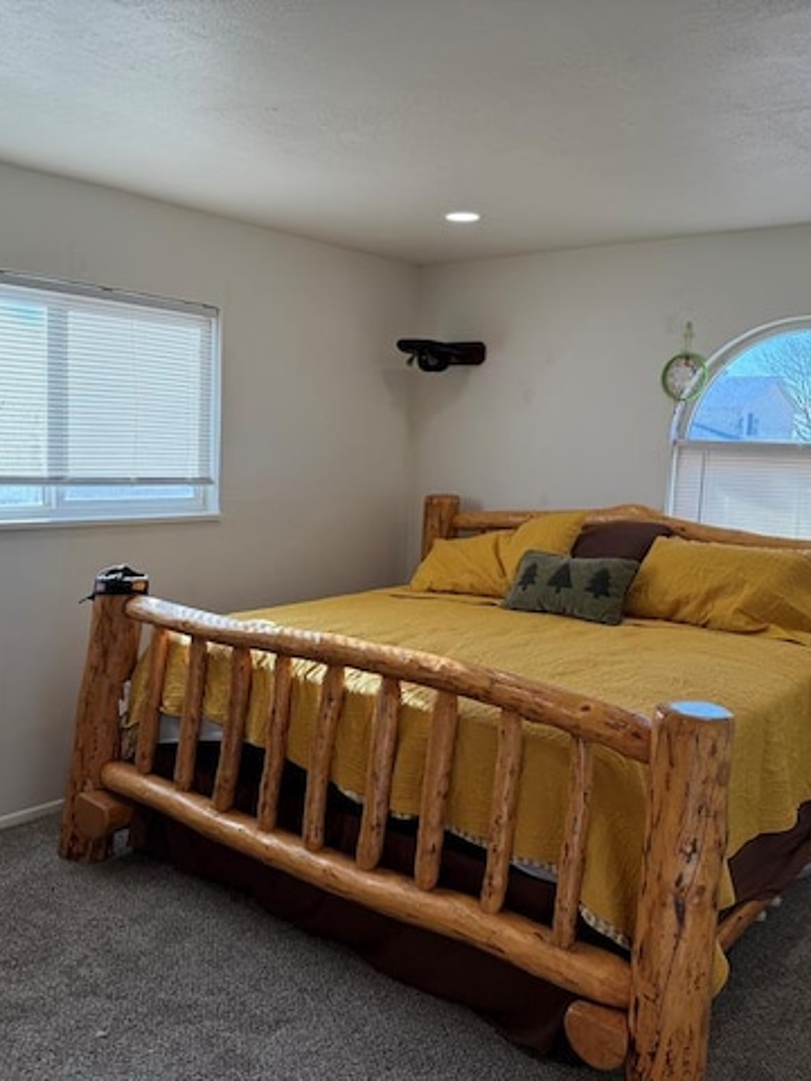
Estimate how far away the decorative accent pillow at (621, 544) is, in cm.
377.5
